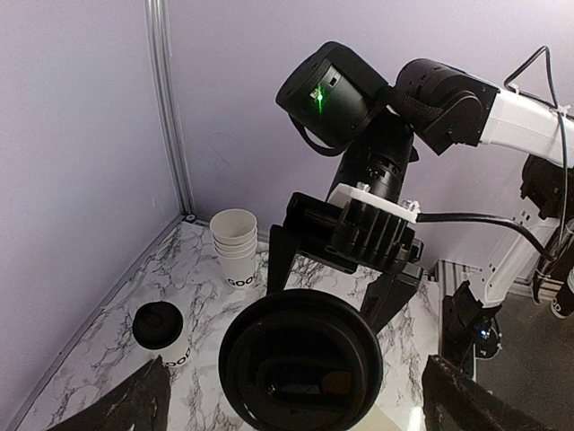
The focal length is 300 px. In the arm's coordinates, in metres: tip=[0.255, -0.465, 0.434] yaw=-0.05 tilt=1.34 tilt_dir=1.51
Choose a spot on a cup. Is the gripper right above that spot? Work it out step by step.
Cup: at (158, 331)
Where the gripper would land: (292, 424)
Offset right in the image ≈ -0.206 m
Offset up in the image ≈ 0.187 m
Image right, in the arm's axes = (cos(yaw), sin(yaw)) = (cos(-0.05), sin(-0.05)) = (0.999, -0.050)
Image up, in the arm's axes = (-sin(yaw), cos(yaw)) = (0.050, 0.999)
Move = offset right × image right + offset up × image up = -0.206 × (0.999, -0.050) + 0.187 × (0.050, 0.999) = (-0.196, 0.197) m
New position = tip + move = (0.255, -0.465) + (-0.196, 0.197) = (0.059, -0.268) m
Length of the move = √((-0.196)² + 0.197²) = 0.278 m
Lined up (within 0.02 m)? 0.278 ≥ 0.02, so no
